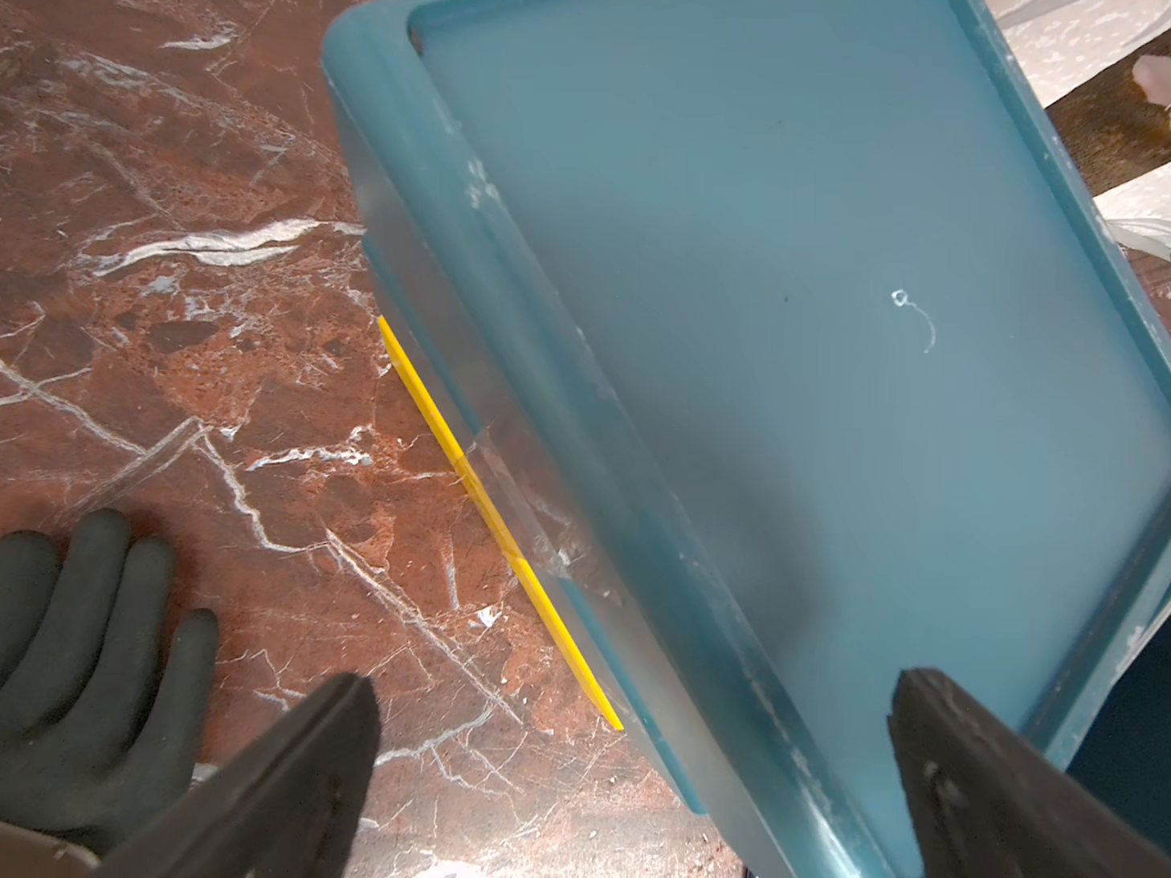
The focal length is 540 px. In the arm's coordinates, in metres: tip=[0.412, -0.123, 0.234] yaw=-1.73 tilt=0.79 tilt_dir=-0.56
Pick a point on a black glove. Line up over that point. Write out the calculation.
Black glove: pixel (44, 739)
Going straight down, the gripper lands at: (482, 590)
Gap right in the image ≈ -0.164 m
Gap up in the image ≈ -0.044 m
Image right, in the arm's axes = (cos(yaw), sin(yaw)) = (cos(-1.73), sin(-1.73)) = (-0.159, -0.987)
Image up, in the arm's axes = (-sin(yaw), cos(yaw)) = (0.987, -0.159)
Move = gap right × image right + gap up × image up = -0.164 × (-0.159, -0.987) + (-0.044) × (0.987, -0.159) = (-0.017, 0.169) m
Target = tip + move = (0.412, -0.123) + (-0.017, 0.169) = (0.395, 0.046) m
Distance to move = √((-0.017)² + 0.169²) = 0.170 m
Lined up to begin with (within 0.02 m)? 0.170 ≥ 0.02, so no
